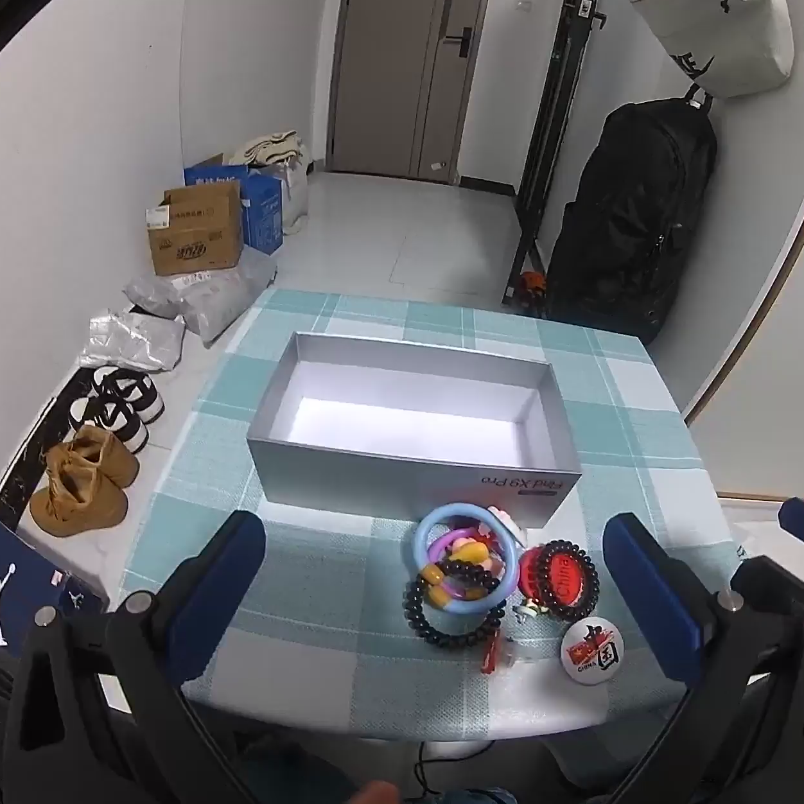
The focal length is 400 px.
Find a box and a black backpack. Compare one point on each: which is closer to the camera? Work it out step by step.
Box: pixel (377, 428), depth ≈ 28.5 cm
Black backpack: pixel (620, 254), depth ≈ 49.6 cm
Comparison: 28.5 < 49.6
Closer: box
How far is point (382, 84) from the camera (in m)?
1.78
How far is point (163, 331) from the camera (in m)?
0.85
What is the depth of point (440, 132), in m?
2.00
